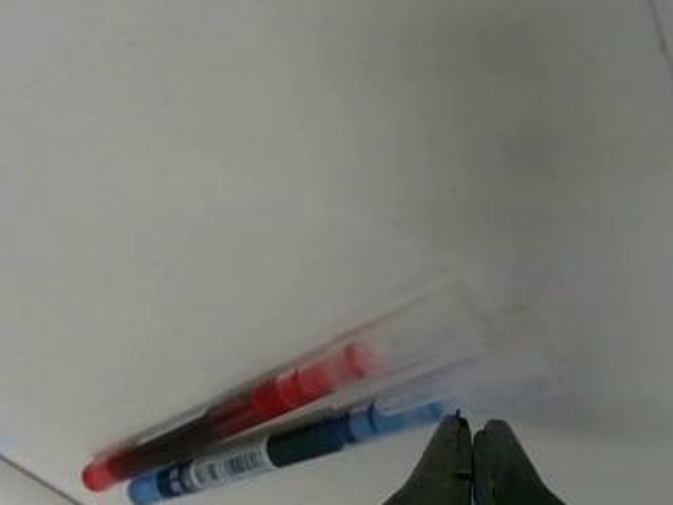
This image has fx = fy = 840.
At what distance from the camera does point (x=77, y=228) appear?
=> Approximately 22.0 centimeters.
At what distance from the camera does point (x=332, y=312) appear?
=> Approximately 19.9 centimeters.
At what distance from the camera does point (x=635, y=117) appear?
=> Approximately 14.8 centimeters.
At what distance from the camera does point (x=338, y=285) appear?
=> Approximately 19.4 centimeters.
